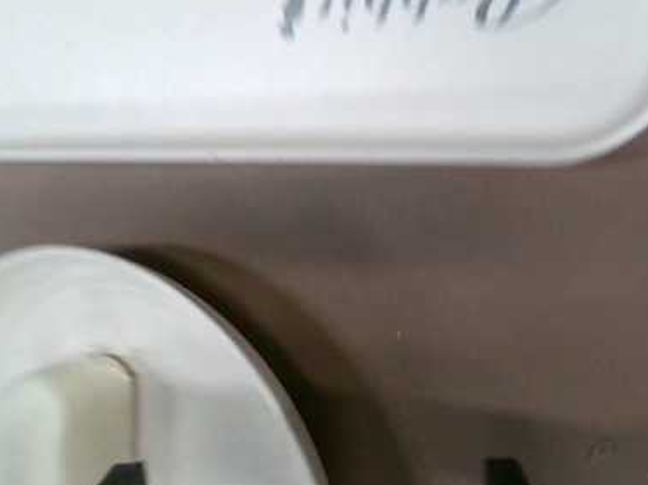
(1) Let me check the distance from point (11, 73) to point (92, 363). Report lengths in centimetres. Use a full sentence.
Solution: A string stretched from point (11, 73) to point (92, 363) would measure 11.6 cm.
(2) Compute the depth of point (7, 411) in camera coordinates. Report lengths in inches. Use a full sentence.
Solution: From the viewpoint of this photo, point (7, 411) is 9.3 in away.
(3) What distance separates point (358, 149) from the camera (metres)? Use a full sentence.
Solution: The z-distance from the camera to point (358, 149) is 0.194 m.
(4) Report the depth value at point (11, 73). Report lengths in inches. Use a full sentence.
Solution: Point (11, 73) lies at roughly 10.3 in from the camera.
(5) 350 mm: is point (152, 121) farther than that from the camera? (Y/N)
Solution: N
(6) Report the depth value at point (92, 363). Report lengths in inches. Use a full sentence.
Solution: Relative to the camera, point (92, 363) sits at a depth of 9.7 in.
